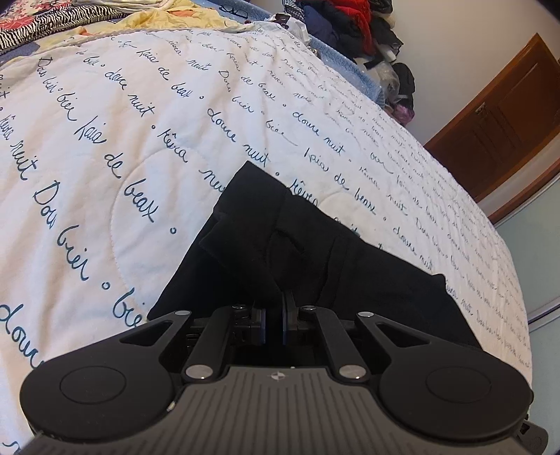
Prompt: Along the viewing direction, how far away is the quilt near (104, 147) in cm? Round it.
Response: Approx. 17 cm

Prompt: Along the viewing direction, how far away is the pants near (280, 238) in cm? Round it.
Response: Approx. 20 cm

Prompt: Along the viewing direction, how far away is the spot at (406, 135) in cm? Round it.
Response: Approx. 60 cm

Prompt: Along the viewing direction, how far away is the spot at (418, 306) in cm? Round it.
Response: Approx. 25 cm

Prompt: Along the viewing direction, how far away is the spot at (124, 51) in cm? Round it.
Response: Approx. 23 cm

Prompt: Along the viewing direction, how far away is the spot at (413, 154) in cm? Round it.
Response: Approx. 54 cm

Prompt: What is the direct line distance between the spot at (165, 110) and the quilt near (104, 147) in cm? Round it.
Response: Approx. 9 cm

Prompt: Estimate how far from the lens the spot at (472, 152) is. [cm] Round it.
Response: Approx. 184 cm

